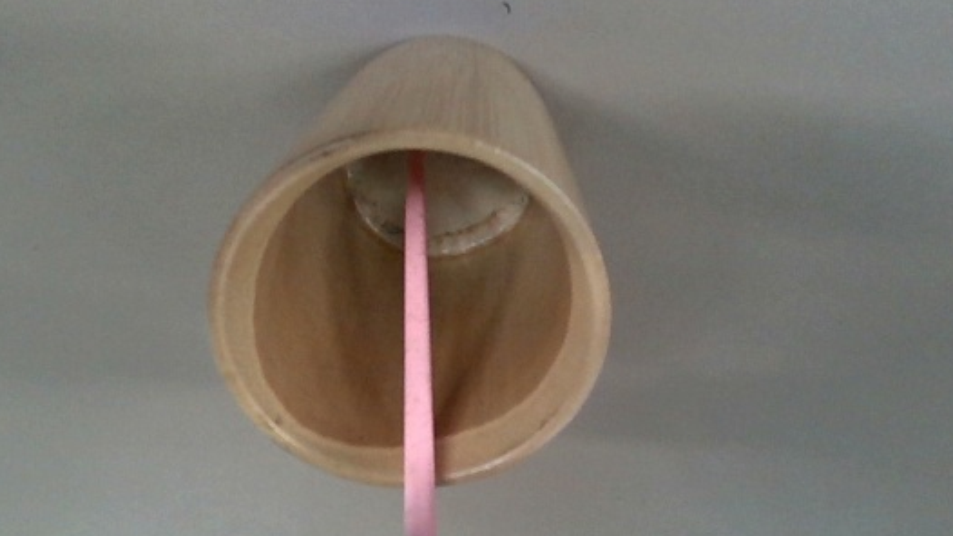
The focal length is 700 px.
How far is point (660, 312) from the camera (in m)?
0.28
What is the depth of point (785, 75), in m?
0.23
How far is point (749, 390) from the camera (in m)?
0.29
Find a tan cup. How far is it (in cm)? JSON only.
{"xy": [308, 267], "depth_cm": 18.1}
